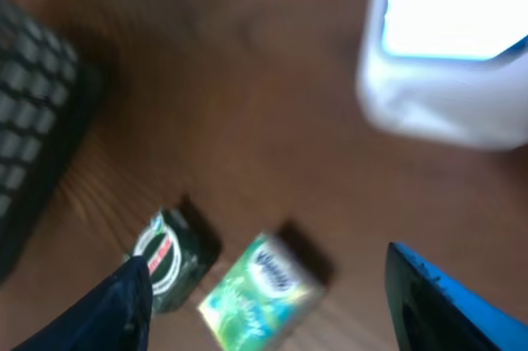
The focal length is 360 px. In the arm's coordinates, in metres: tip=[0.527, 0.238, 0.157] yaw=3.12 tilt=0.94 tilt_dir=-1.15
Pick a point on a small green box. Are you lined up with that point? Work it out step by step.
Small green box: at (267, 291)
Going straight down, the gripper lands at: (387, 290)
Offset right in the picture ≈ -0.068 m
Offset up in the picture ≈ 0.000 m
Picture right, in the arm's axes = (cos(yaw), sin(yaw)) = (cos(3.12), sin(3.12)) = (-1.000, 0.022)
Picture up, in the arm's axes = (-sin(yaw), cos(yaw)) = (-0.022, -1.000)
Move = offset right · picture right + offset up · picture up = -0.068 · (-1.000, 0.022) + 0.000 · (-0.022, -1.000) = (0.068, -0.001) m
New position = tip + move = (0.527, 0.238) + (0.068, -0.001) = (0.595, 0.237) m
Distance to move = √(0.068² + (-0.001)²) = 0.068 m
Lined up (within 0.02 m)? 0.068 ≥ 0.02, so no
